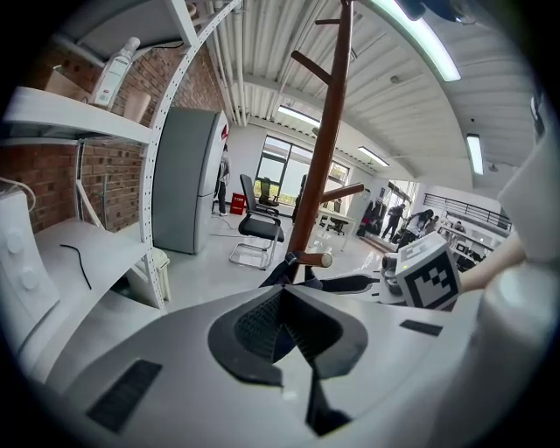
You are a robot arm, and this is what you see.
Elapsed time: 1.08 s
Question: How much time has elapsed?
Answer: 1.08 seconds

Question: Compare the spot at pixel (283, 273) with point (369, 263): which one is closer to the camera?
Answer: spot at pixel (283, 273)

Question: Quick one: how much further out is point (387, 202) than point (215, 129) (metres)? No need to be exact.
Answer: 3.0

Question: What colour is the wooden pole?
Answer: The wooden pole is reddish-brown.

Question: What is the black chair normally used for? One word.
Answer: Sitting

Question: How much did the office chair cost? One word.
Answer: Unknown

